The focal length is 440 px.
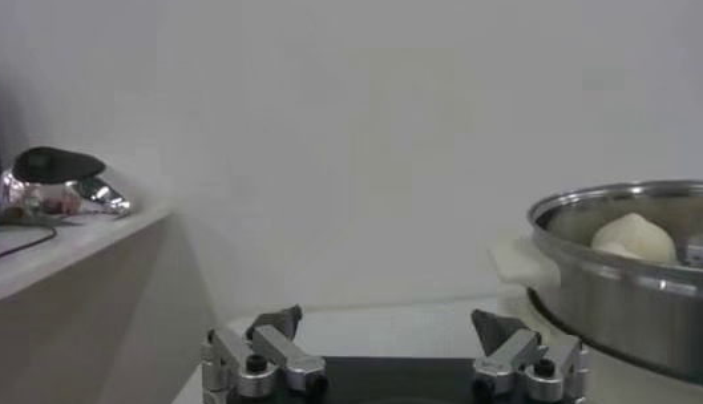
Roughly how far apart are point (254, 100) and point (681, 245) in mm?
595

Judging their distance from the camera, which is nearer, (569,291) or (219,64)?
(569,291)

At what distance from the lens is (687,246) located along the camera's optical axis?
1.452 ft

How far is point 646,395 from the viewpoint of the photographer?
274 mm

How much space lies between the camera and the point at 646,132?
649mm

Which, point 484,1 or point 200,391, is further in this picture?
point 484,1

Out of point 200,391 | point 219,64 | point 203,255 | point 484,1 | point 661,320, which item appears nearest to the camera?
point 661,320

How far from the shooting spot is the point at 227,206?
733 mm

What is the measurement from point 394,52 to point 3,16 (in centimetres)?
60.5

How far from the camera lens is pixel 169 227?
75.0 centimetres

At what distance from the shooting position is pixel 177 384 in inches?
32.17

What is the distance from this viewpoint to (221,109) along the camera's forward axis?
699 mm

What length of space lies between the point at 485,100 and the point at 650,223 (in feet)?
1.025

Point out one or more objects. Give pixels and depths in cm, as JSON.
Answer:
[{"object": "steamer", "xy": [662, 308], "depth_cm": 25.1}]

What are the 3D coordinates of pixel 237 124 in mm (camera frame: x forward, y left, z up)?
(702, 180, 123)

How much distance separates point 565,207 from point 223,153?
1.680 feet

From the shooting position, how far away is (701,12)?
1.997 feet

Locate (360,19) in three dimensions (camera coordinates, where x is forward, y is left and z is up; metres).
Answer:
(0.652, -0.015, 0.271)
